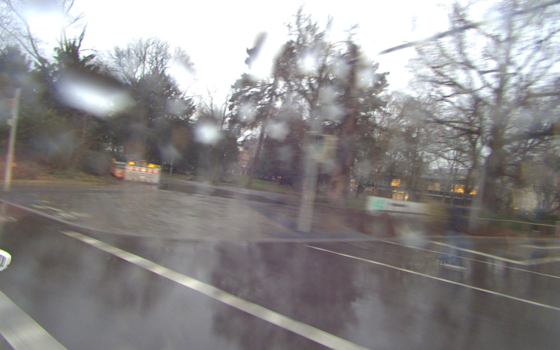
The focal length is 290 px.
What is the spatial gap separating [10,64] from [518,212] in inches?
1508

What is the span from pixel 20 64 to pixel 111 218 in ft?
58.7

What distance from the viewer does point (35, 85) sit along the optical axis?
1863cm

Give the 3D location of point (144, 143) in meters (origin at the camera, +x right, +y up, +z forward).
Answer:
(-19.28, 5.38, 40.55)

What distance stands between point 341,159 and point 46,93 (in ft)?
69.2

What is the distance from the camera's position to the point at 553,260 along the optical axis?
33.5 feet

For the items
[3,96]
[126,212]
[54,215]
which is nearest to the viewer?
[54,215]

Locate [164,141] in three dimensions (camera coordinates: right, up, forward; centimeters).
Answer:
(-1854, 630, 4560)

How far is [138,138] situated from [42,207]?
1358 inches

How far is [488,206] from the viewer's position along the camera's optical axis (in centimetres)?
2194

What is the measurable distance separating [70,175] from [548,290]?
18.7 meters

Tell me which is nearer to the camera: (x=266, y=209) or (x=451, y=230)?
(x=451, y=230)

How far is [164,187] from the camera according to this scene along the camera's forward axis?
2054 centimetres

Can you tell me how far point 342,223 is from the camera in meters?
13.0

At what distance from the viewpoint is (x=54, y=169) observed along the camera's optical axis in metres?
15.8

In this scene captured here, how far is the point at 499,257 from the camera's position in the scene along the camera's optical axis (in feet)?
30.5

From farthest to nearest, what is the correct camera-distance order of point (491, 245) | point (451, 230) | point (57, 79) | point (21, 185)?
point (57, 79)
point (491, 245)
point (21, 185)
point (451, 230)

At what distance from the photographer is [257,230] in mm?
8598

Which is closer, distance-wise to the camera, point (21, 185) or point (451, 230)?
point (451, 230)

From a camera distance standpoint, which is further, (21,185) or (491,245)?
(491,245)

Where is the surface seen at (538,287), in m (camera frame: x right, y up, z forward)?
(5.48, -2.15, 6.13)

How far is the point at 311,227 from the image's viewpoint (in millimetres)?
10782

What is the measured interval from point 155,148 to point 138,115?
19.7 feet
